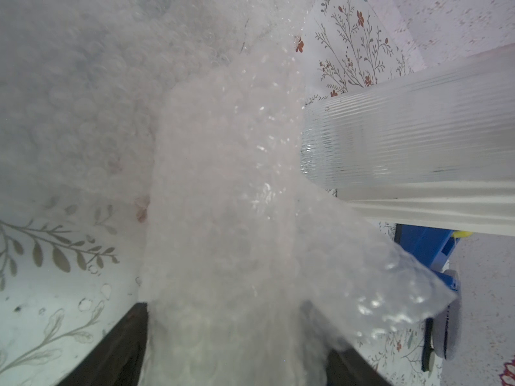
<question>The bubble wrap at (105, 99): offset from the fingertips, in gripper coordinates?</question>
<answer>Left 70 mm, up 76 mm, forward 67 mm</answer>
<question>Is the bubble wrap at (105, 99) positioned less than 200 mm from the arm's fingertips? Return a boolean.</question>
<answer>True</answer>
